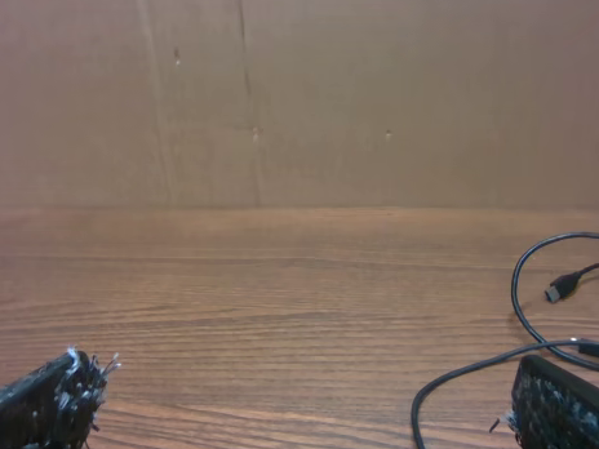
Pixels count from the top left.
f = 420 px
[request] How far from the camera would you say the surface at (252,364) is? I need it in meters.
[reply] Approximately 0.356 m.
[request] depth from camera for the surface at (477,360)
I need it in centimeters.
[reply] Approximately 34.0 cm.
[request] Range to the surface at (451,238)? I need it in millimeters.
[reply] Approximately 529 mm.
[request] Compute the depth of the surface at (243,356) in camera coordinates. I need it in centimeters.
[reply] Approximately 36.5 cm.
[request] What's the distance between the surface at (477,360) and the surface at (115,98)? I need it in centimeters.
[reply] Approximately 59.0 cm.
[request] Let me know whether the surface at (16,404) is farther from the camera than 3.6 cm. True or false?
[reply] True.
